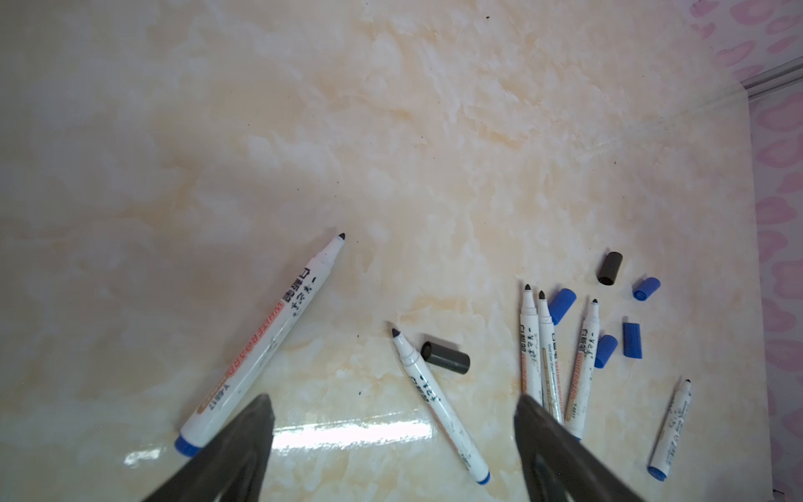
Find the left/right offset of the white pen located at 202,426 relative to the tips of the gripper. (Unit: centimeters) left by 8.6
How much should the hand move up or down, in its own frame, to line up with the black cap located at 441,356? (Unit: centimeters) down by 5.8
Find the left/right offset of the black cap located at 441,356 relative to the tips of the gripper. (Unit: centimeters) right by 3.6
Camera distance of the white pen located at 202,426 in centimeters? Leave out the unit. 13.0
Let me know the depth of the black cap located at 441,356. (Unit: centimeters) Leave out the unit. 19.1
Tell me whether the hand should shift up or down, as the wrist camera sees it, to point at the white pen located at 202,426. down
